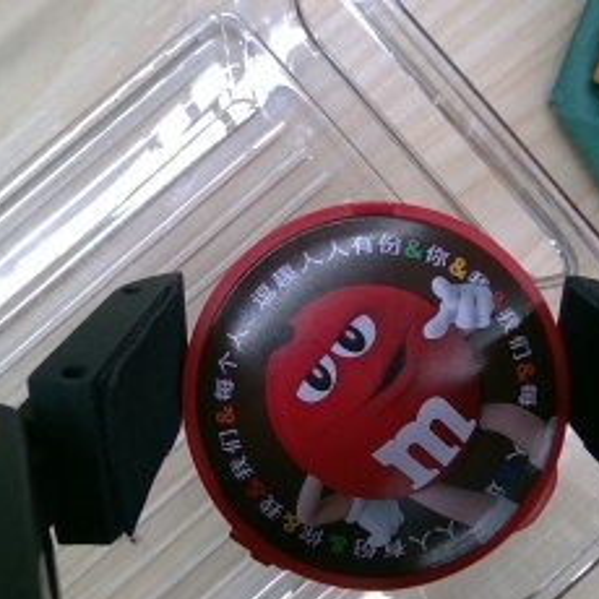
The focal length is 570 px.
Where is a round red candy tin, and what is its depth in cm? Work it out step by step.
Pixel: (376, 371)
Edges: (376, 204), (376, 587)
Size in pixels = 587 - 204 = 383 px
True size ≈ 5.5 cm
Distance from the camera = focal length * true size / size in pixels = 570 * 5.5 / 383 = 8.2 cm
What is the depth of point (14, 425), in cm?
6.8
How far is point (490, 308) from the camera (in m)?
0.082
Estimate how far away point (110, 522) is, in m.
0.073
